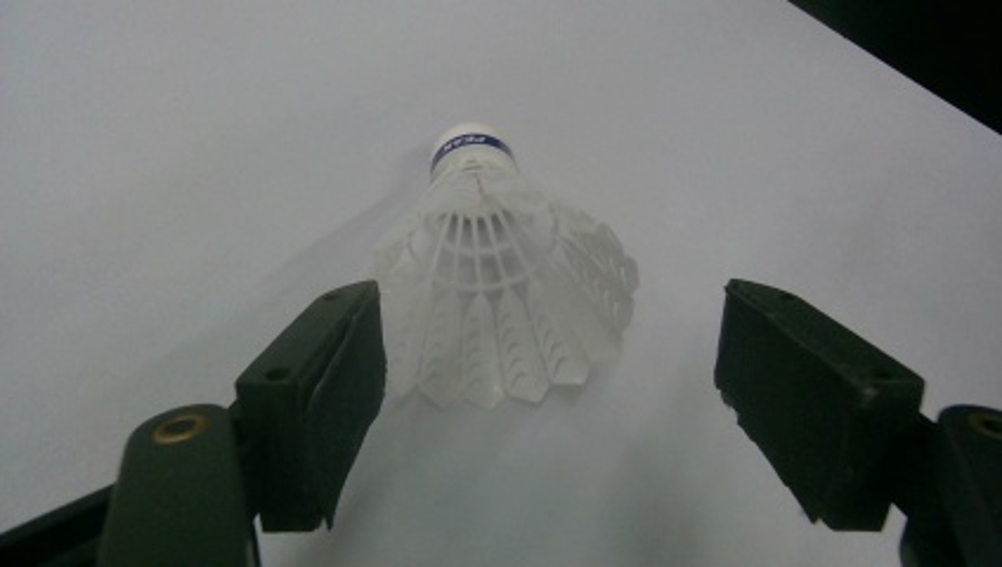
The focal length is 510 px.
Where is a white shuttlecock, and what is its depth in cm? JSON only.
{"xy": [506, 275], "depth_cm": 15.2}
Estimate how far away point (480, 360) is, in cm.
13.8
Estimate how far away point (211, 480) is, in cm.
5.5
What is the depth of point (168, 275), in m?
0.129
